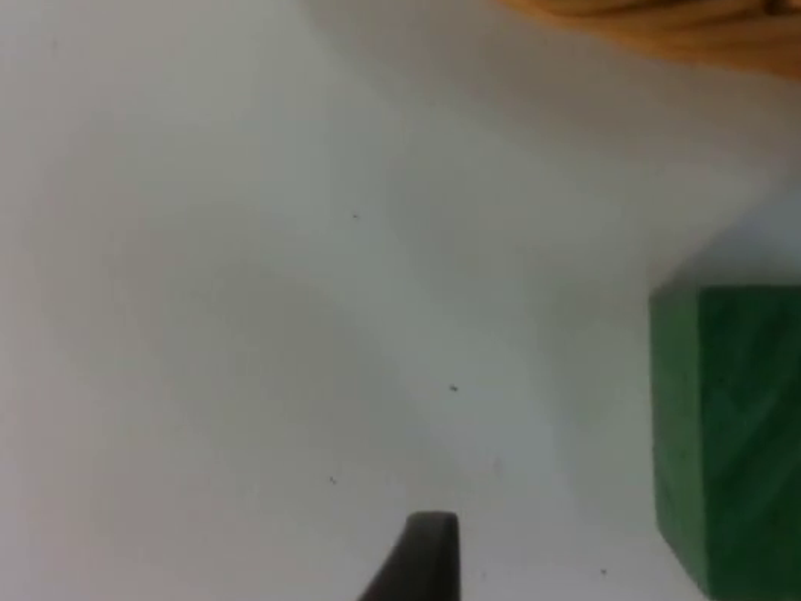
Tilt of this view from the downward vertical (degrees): 8
